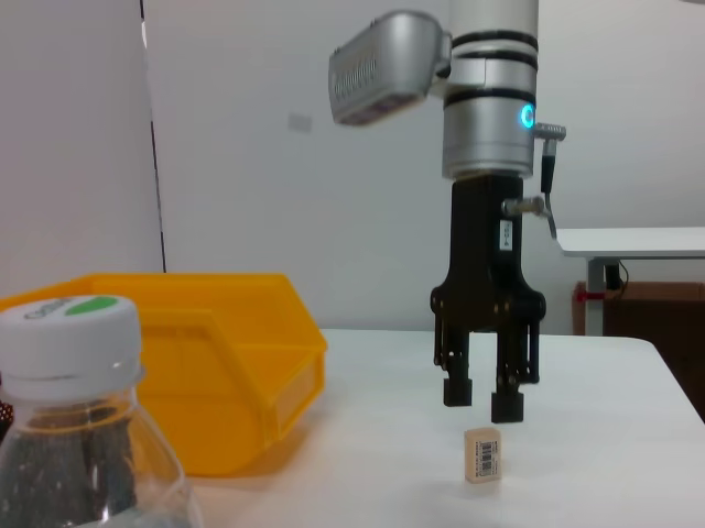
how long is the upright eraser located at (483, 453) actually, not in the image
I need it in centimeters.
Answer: about 3.6 centimeters
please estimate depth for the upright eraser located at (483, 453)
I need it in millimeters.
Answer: about 423 millimeters
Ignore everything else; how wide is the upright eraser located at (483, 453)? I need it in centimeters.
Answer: about 2.2 centimeters
